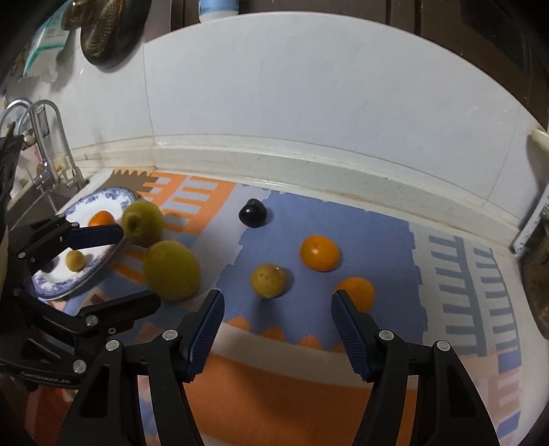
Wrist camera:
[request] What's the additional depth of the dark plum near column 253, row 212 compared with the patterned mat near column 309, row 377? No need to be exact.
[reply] Around 9 cm, I think.
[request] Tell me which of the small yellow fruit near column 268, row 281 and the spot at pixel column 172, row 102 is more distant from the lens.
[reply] The spot at pixel column 172, row 102, it's more distant.
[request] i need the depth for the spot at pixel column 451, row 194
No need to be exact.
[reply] Roughly 23 cm from the viewpoint.
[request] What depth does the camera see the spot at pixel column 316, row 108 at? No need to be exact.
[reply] 23 cm from the camera.
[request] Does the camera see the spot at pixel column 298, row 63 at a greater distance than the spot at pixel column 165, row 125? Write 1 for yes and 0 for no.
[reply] 0
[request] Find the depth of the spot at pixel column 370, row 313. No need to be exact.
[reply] 16 cm or so.
